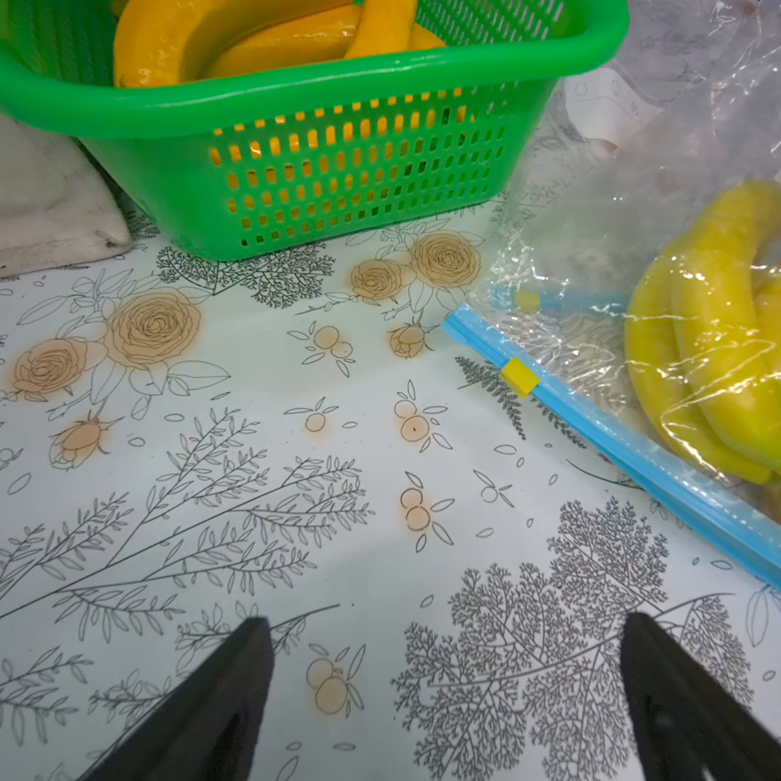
Assuming the lens faces south, is the yellow slider seen at column 520, row 377 west or east of the banana seen at column 716, row 351? Return JSON.
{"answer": "east"}
Want the yellow slider seen at column 520, row 377 closer to the image centre? Push it from which side, right or left? Return JSON.
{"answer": "right"}
